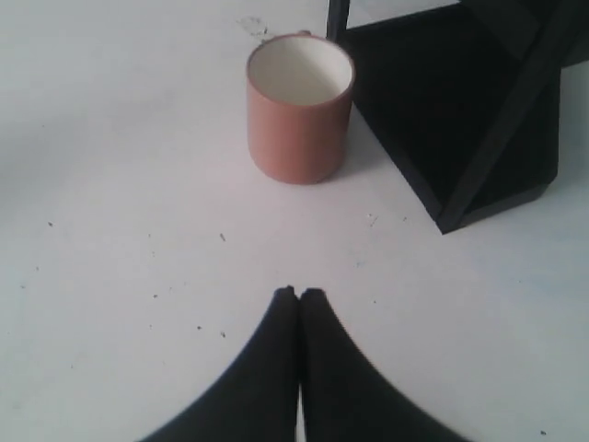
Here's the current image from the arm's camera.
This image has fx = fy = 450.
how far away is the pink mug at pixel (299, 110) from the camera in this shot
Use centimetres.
Relative to the camera, the pink mug at pixel (299, 110) sits at a depth of 31.1 centimetres.

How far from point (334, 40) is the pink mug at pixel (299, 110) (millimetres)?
The estimated distance from point (334, 40) to the pink mug at pixel (299, 110) is 177 millimetres.

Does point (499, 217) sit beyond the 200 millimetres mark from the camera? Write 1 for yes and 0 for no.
1

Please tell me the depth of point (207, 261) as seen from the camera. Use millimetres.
In this image, the depth of point (207, 261) is roughly 340 millimetres.

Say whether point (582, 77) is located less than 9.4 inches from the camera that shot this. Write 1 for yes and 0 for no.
0

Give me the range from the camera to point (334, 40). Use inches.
Point (334, 40) appears at a camera distance of 17.9 inches.

